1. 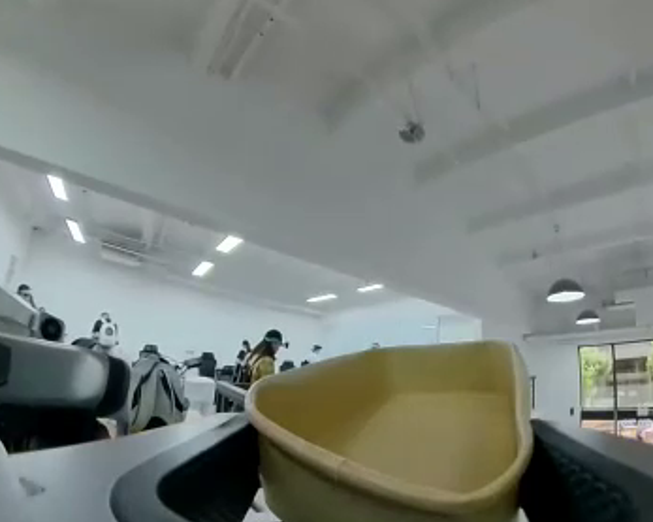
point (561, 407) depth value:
16.4 feet.
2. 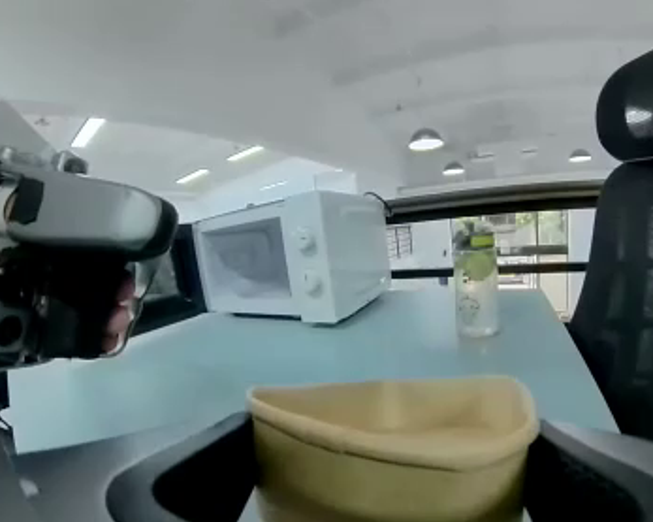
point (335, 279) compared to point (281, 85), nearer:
Point (335, 279).
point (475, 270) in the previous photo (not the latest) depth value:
15.0 feet.
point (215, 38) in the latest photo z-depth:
9.2 feet.
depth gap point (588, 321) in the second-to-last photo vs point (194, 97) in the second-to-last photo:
6.6 feet.
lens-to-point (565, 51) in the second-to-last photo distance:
5.5 feet.
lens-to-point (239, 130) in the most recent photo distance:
10.8 feet.
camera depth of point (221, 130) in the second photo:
10.1 feet.
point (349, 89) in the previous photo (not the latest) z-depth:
8.8 feet.
